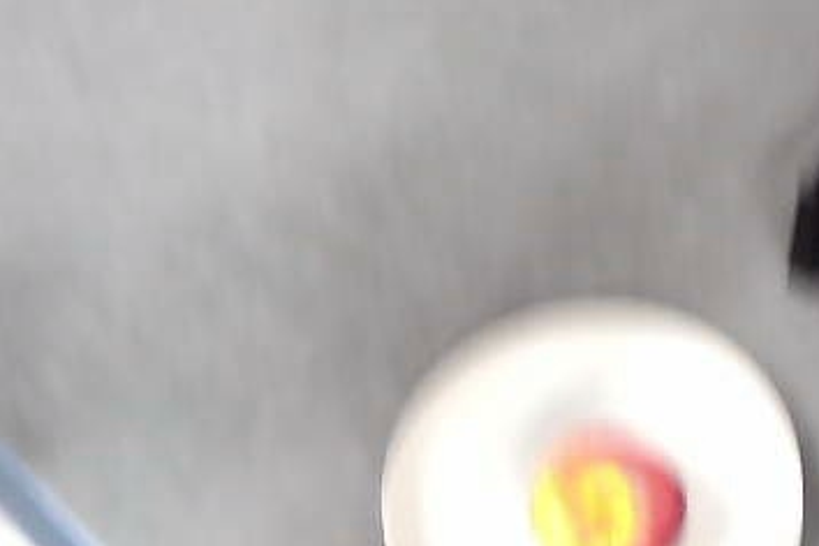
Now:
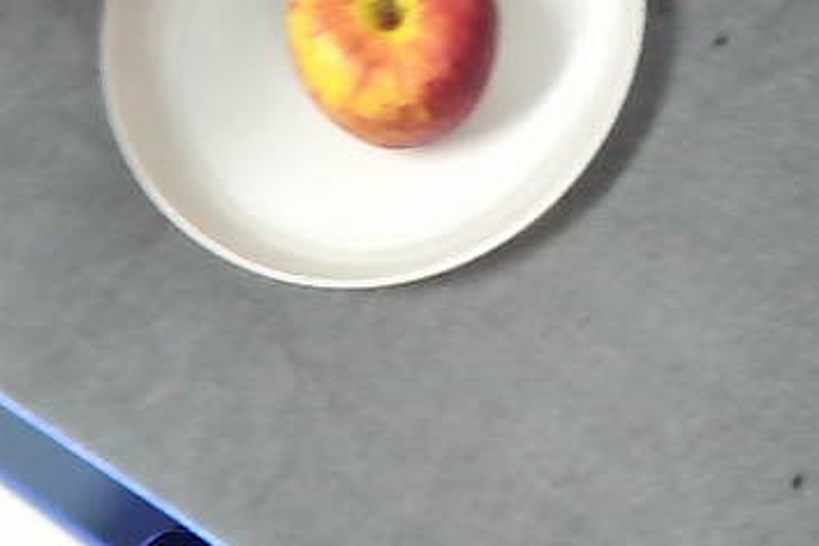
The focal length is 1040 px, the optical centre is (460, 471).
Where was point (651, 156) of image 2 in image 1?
out of view
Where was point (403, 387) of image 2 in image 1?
out of view
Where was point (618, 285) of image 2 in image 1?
out of view
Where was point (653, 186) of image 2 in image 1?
out of view
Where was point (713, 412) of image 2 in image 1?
out of view
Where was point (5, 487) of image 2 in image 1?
out of view
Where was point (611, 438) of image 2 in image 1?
out of view
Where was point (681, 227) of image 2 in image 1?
out of view
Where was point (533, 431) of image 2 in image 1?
out of view
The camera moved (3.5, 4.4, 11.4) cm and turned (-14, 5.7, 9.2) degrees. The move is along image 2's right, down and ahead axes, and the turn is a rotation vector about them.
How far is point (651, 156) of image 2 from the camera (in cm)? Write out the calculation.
Same point in image 1: out of view, so can't triangulate
Depth ≈ 38.2 cm
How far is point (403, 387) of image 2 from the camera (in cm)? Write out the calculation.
Same point in image 1: out of view, so can't triangulate
Depth ≈ 38.3 cm
